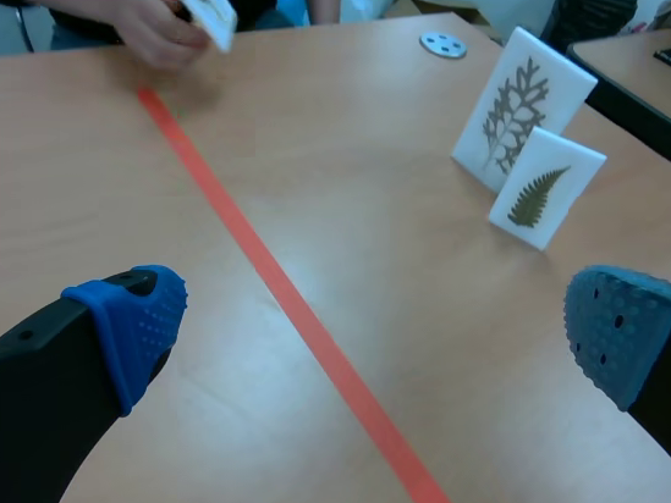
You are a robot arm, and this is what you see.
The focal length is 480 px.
depth reading for the large card at (520, 109) = 47 cm.
the small fern card at (544, 187)–the point at (446, 346) distance = 18 cm.
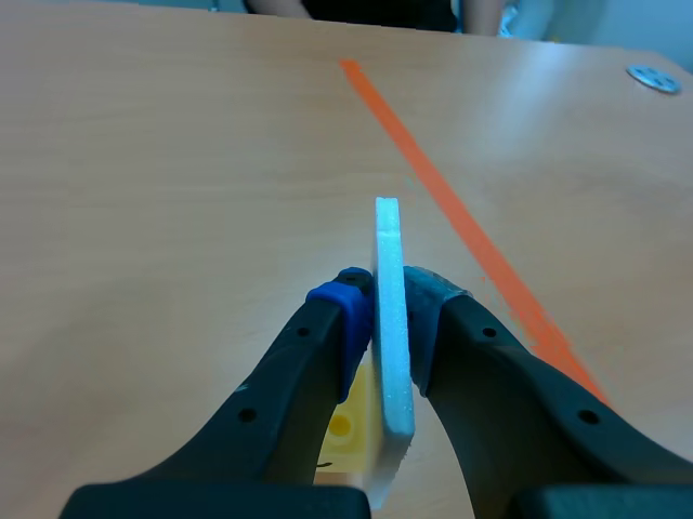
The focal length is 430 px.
depth reading for the card at (390, 304) = 10 cm.
the point at (175, 120)–the card at (390, 304) distance = 26 cm.
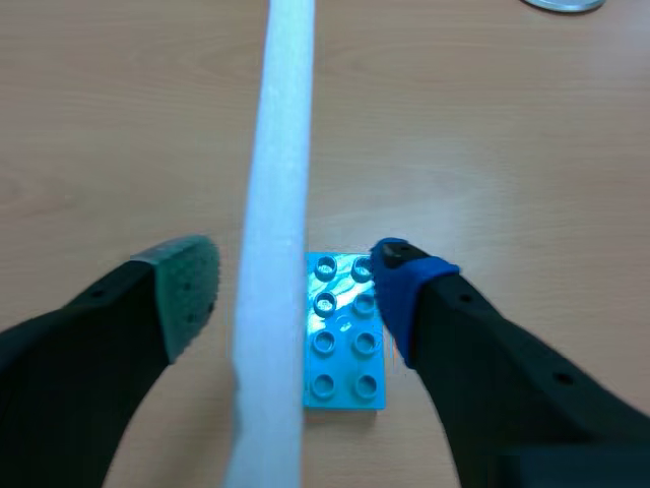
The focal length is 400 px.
depth reading for the upright leaf card at (273, 253) = 20 cm.
the point at (100, 238)–the upright leaf card at (273, 253) distance = 9 cm.
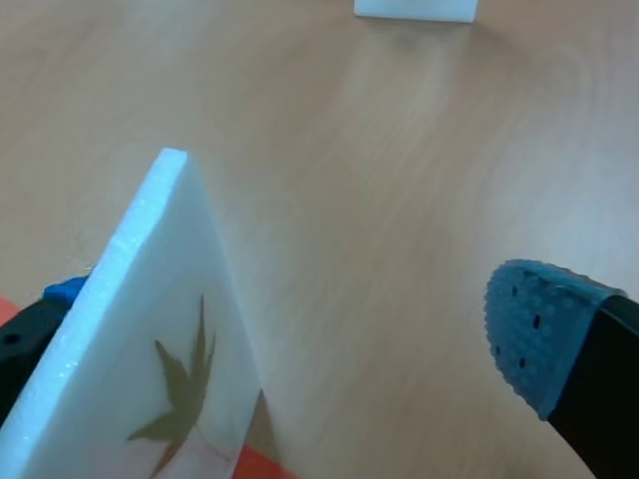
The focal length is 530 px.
depth reading for the card at (153, 397) = 9 cm.
the point at (369, 365)–the point at (590, 78) distance = 19 cm.
